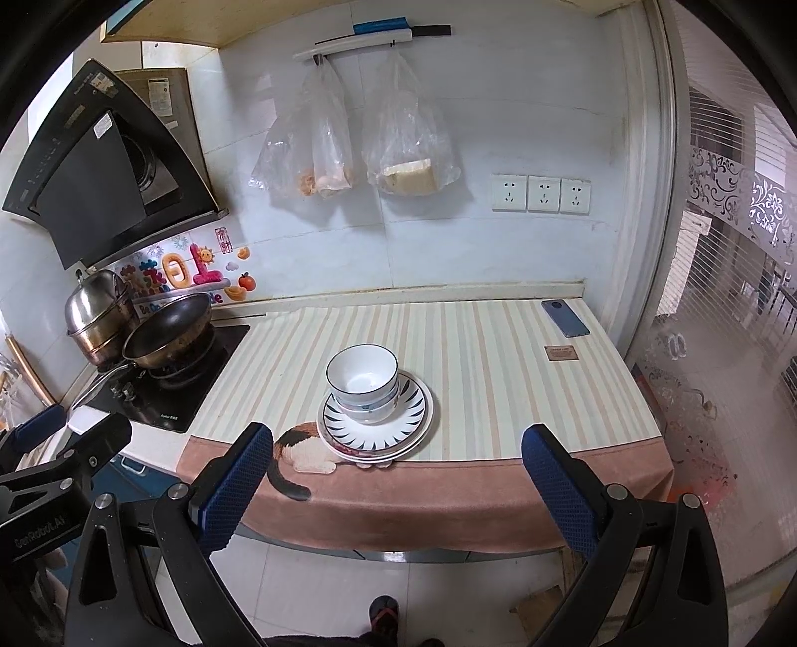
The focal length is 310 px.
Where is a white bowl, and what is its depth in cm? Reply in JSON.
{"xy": [363, 374], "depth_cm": 53.2}
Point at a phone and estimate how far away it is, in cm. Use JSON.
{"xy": [568, 322], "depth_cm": 70.1}
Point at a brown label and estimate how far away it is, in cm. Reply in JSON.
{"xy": [557, 353], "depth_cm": 62.5}
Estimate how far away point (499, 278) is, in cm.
79.2
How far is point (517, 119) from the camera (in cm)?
52.1
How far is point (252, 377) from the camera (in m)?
0.673
